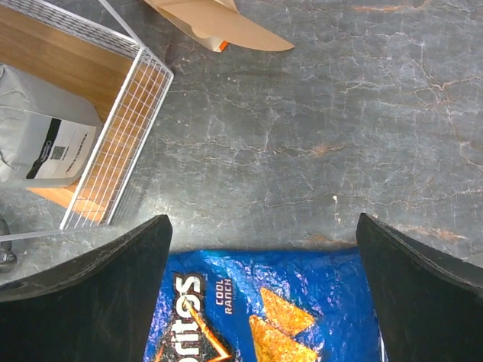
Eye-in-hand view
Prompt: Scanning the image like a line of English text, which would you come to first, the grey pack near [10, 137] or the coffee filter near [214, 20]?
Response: The grey pack.

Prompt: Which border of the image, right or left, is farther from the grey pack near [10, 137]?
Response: Right.

